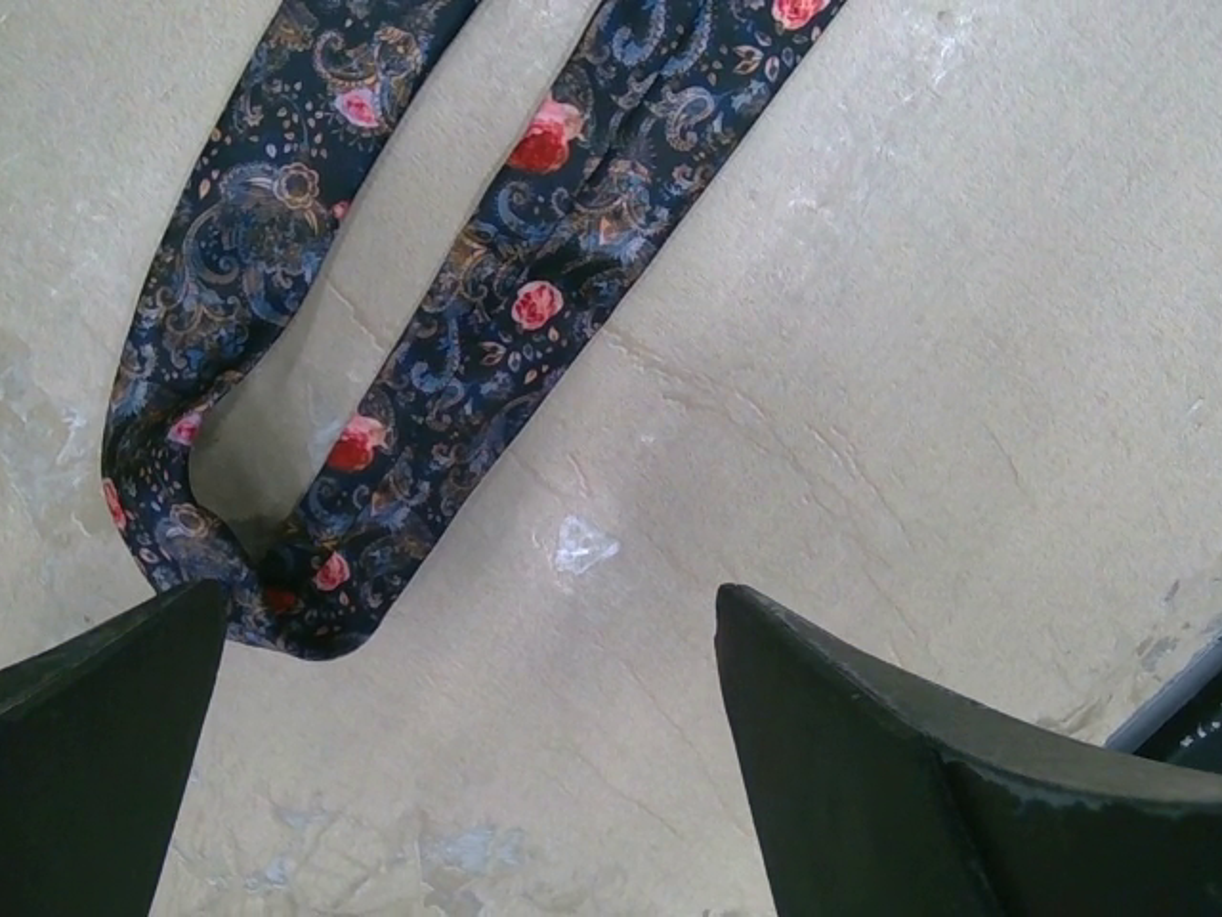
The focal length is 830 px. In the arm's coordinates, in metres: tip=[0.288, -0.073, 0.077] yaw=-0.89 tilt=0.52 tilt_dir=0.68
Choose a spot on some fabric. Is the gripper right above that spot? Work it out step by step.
Fabric: pixel (678, 65)
Going straight down, the gripper lands at: (474, 486)
Gap right in the picture ≈ 0.045 m
Gap up in the picture ≈ 0.096 m
Picture right, in the arm's axes = (cos(yaw), sin(yaw)) = (cos(-0.89), sin(-0.89)) = (0.629, -0.777)
Picture up, in the arm's axes = (-sin(yaw), cos(yaw)) = (0.777, 0.629)
Move = gap right × picture right + gap up × picture up = 0.045 × (0.629, -0.777) + 0.096 × (0.777, 0.629) = (0.103, 0.025) m
New position = tip + move = (0.288, -0.073) + (0.103, 0.025) = (0.391, -0.048) m
Distance to move = √(0.103² + 0.025²) = 0.106 m
Lined up (within 0.02 m)? 0.106 ≥ 0.02, so no
